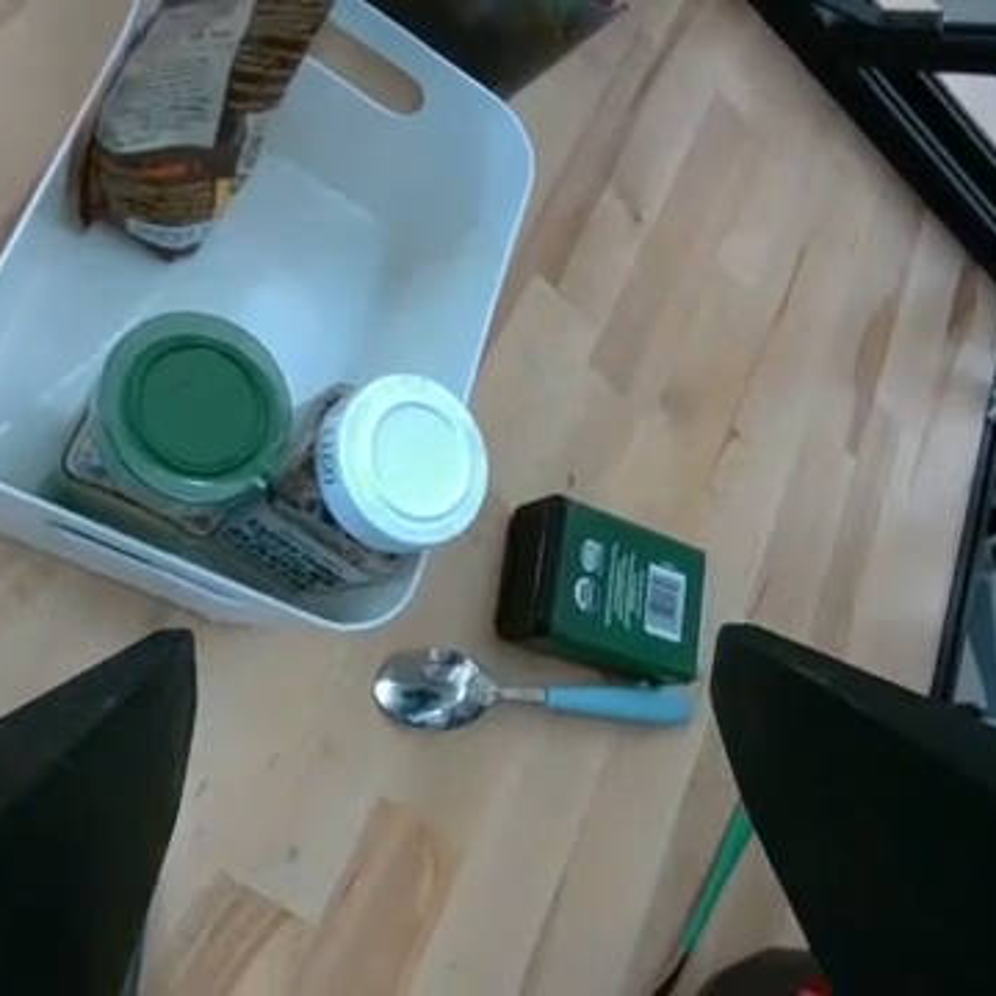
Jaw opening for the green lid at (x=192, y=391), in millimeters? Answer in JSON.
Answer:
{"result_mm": 42}
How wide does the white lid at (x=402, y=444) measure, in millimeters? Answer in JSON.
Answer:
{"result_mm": 43}
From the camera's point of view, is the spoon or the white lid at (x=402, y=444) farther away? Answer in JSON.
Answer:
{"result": "spoon"}
